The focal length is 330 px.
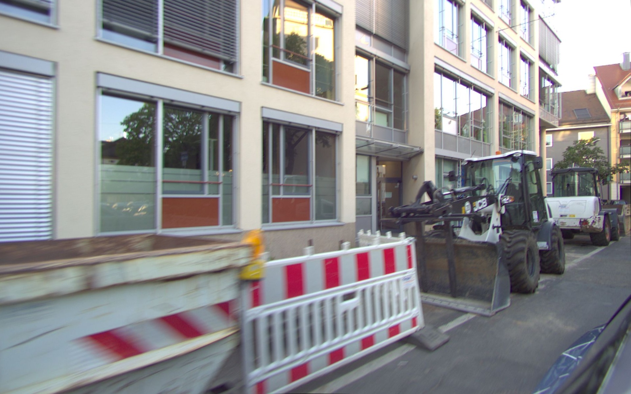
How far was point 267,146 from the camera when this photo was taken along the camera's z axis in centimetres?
778

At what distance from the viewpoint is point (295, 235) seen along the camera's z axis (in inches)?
310

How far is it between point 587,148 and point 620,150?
6.91 m

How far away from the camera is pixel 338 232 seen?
882 centimetres

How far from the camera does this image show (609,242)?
1077cm

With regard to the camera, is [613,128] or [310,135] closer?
[310,135]

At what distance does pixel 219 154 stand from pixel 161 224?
270cm

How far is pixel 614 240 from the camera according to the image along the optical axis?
39.2 ft

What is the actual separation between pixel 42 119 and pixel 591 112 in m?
52.6

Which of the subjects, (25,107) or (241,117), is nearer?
(25,107)

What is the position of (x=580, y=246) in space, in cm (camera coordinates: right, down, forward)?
(875, 167, 1059)

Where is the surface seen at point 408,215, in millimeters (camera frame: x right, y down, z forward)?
(1561, 337, 5209)

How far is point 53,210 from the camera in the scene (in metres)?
4.98

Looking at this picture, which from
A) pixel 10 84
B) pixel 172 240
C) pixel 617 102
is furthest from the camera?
pixel 617 102

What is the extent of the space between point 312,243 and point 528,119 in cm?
1788

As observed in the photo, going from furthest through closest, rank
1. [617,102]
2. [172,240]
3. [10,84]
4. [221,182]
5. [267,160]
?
[617,102] → [267,160] → [221,182] → [172,240] → [10,84]

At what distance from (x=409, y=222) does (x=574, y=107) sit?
50228mm

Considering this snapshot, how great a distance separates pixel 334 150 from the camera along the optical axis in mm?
9179

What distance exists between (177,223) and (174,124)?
12.7 feet

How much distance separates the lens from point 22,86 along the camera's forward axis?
188 inches

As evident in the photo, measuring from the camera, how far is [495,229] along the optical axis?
6028 mm

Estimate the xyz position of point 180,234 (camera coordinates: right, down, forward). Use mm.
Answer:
(-2510, 766, 6245)

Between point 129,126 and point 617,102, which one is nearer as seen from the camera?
point 129,126
